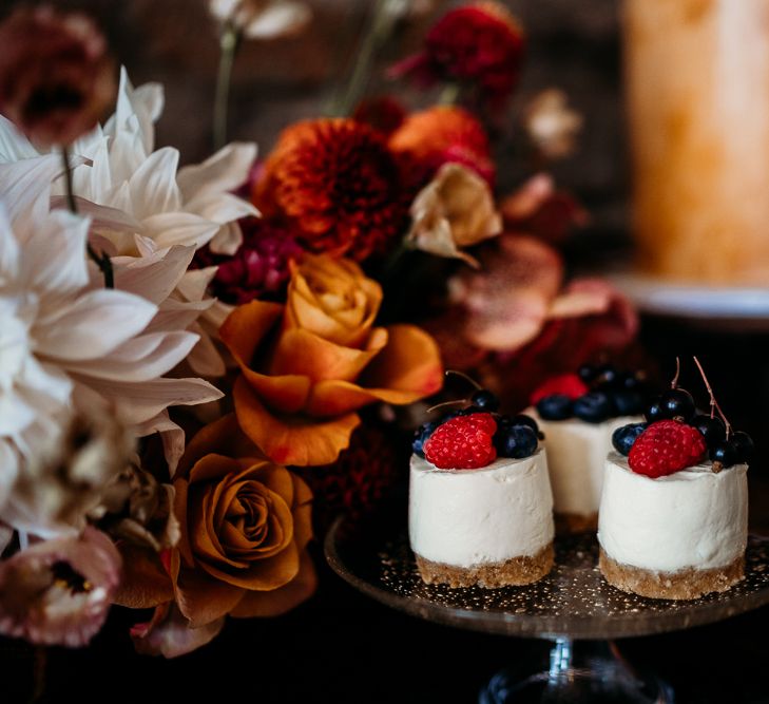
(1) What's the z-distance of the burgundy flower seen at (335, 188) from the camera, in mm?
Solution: 518
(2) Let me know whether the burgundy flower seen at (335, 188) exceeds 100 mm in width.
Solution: no
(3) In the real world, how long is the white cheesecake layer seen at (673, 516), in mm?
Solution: 52
